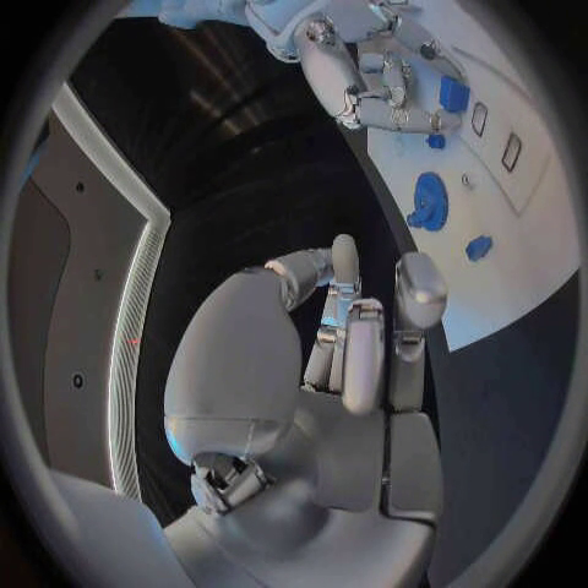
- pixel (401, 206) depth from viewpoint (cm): 23.4
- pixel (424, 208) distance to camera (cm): 15.1
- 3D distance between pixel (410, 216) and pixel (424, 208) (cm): 3.5
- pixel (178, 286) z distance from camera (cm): 108.3
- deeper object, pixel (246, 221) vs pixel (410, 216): pixel (246, 221)
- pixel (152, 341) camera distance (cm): 103.1
